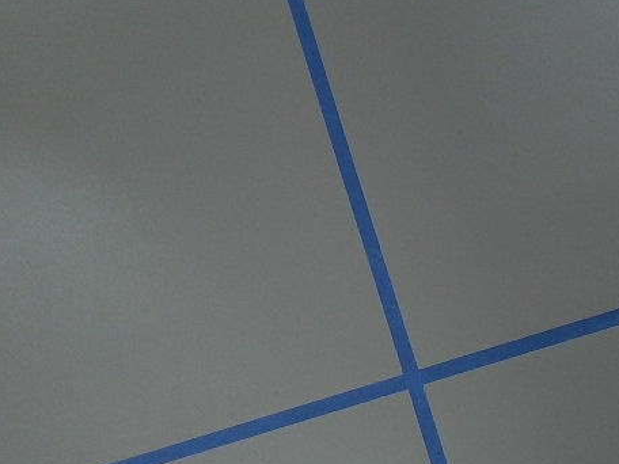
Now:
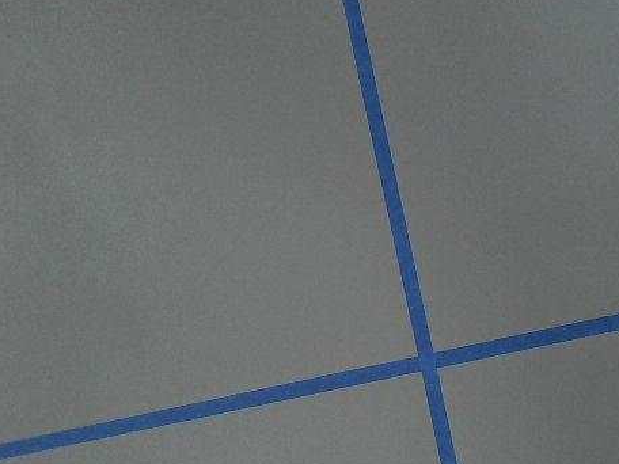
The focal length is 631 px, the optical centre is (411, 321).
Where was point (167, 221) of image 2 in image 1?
[142, 262]
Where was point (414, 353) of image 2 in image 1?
[399, 371]
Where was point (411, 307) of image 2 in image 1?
[393, 326]
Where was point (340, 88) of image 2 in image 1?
[302, 116]
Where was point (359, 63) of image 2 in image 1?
[318, 88]
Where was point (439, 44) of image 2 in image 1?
[396, 63]
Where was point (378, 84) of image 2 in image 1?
[339, 108]
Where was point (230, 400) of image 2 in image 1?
[221, 434]
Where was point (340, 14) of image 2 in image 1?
[295, 41]
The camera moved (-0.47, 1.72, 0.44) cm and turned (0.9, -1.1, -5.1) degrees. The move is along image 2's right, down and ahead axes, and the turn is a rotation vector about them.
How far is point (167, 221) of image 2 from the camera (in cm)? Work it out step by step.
In image 1: (142, 262)
Lens distortion: small
With the camera's turn undone = (142, 262) rotated by (-0.9, 1.1, 5.1) degrees = (162, 249)
Parallax in y = 249 − 221 = 28 px
Pixels from centre = 249 − 321 = -72 px
Depth = (focal length × move down − pixels from centre × move ahead) ÷ parallax = (631 × 1.72 − (-72) × 0.44) ÷ 28 = (1085.32 − (-31.68)) ÷ 28 = 1117 ÷ 28 = 39.9 cm
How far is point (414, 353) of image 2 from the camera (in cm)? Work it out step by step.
In image 1: (399, 371)
Lens distortion: small
With the camera's turn undone = (399, 371) rotated by (-0.9, 1.1, 5.1) degrees = (406, 380)
Parallax in y = 380 − 353 = 27 px
Pixels from centre = 380 − 321 = 59 px
Depth = (focal length × move down − pixels from centre × move ahead) ÷ parallax = (631 × 1.72 − 59 × 0.44) ÷ 27 = (1085.32 − 25.96) ÷ 27 = 1059.36 ÷ 27 = 39.2 cm
